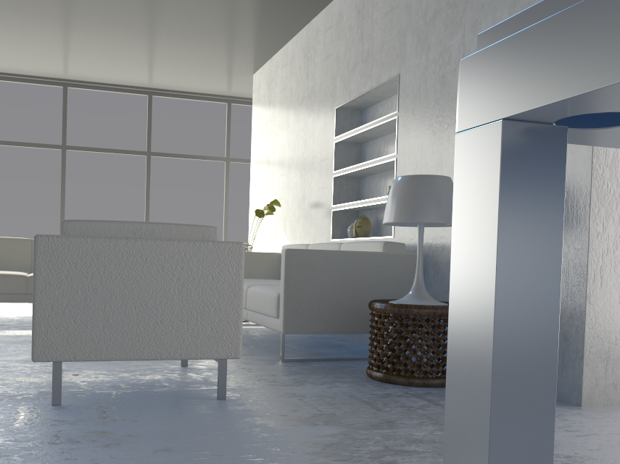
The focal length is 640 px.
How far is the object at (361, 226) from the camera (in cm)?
454.2
